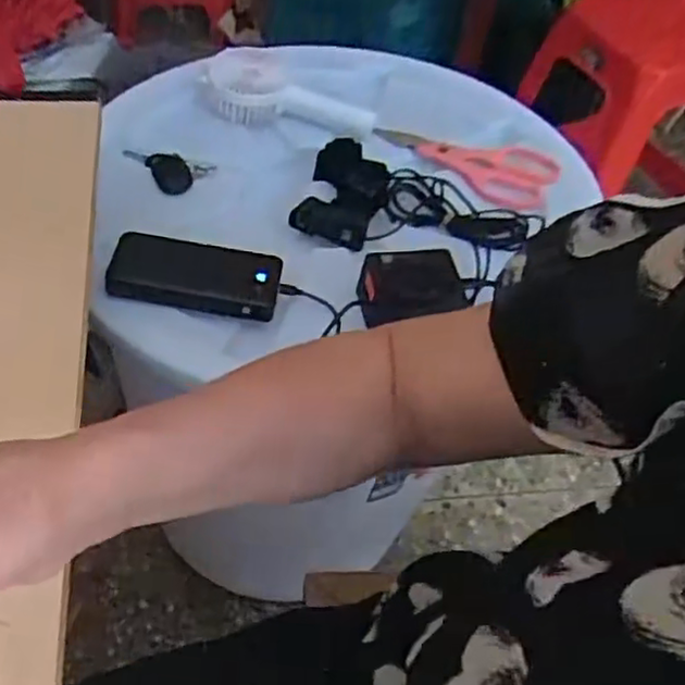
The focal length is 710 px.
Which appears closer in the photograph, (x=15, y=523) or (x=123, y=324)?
(x=15, y=523)

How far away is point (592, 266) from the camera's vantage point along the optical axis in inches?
13.68

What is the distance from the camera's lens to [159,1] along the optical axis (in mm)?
2005

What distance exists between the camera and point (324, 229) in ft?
2.500

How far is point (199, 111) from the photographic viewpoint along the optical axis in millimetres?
851

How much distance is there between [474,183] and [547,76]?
3.146ft

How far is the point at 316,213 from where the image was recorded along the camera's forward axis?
766mm

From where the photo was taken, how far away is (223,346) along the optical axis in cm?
61.9

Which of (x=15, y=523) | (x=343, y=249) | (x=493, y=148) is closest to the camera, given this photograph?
(x=15, y=523)

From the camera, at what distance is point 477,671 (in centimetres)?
31.7

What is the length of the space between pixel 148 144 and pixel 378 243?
294mm

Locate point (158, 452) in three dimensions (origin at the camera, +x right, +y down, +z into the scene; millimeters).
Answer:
(-73, 43, 266)

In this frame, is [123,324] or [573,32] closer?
[123,324]

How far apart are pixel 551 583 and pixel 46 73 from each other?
3.609ft

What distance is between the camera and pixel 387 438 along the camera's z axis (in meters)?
0.363

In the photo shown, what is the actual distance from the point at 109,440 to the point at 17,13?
42.36 inches

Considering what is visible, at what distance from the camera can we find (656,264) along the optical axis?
12.21 inches

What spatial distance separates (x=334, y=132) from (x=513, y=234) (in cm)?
25.4

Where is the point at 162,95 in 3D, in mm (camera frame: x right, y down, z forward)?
(-220, -288, 857)

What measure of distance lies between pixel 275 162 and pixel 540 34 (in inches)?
67.41

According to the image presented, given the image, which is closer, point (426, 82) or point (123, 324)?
point (123, 324)

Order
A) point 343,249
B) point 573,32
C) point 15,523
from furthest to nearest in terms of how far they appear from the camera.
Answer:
point 573,32, point 343,249, point 15,523

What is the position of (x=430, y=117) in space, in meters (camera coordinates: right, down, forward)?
(0.087, -0.254, 0.914)
